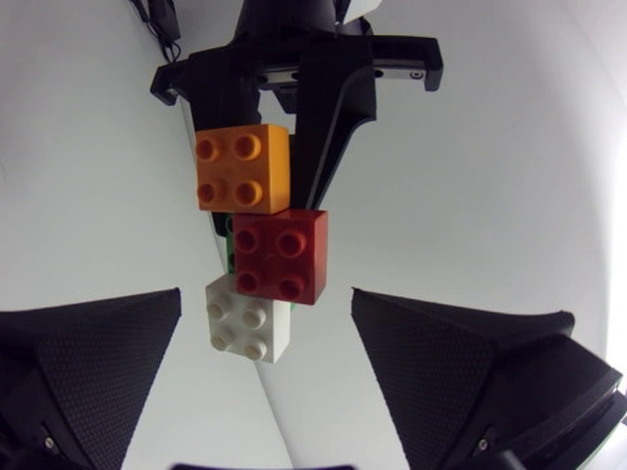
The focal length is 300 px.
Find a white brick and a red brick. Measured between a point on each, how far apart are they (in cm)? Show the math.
White brick: pixel (250, 317), depth ≈ 11.3 cm
Red brick: pixel (280, 255), depth ≈ 10.4 cm
Gap across the image ≈ 2.9 cm
Depth gap = 11.3 - 10.4 = 0.9 cm
Distance = √(gap across the image² + depth gap²) = √(2.9² + 0.9²) = 3.0 cm
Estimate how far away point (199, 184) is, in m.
0.111
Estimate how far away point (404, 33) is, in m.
0.694
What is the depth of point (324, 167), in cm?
13.8
